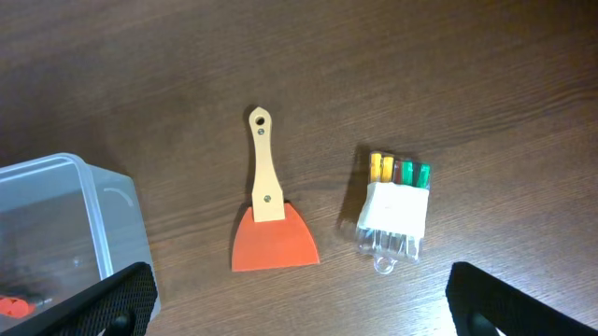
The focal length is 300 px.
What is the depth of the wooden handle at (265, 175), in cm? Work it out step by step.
Physical span ~ 12.8 cm
Opposite edges: (261, 108), (269, 221)
Span in the image = sqrt((269 - 261)**2 + (221 - 108)**2) = 113 px
Distance from the camera = focal length * physical span / span in the image = 300 * 12.8 / 113 = 34.0 cm
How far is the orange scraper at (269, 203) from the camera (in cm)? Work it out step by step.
Physical span ~ 18.2 cm
Opposite edges: (260, 107), (276, 267)
Span in the image = sqrt((276 - 260)**2 + (267 - 107)**2) = 161 px
Distance from the camera = focal length * physical span / span in the image = 300 * 18.2 / 161 = 33.9 cm
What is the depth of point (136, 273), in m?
0.088
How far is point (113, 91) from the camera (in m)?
0.376
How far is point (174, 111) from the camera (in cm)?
37.0
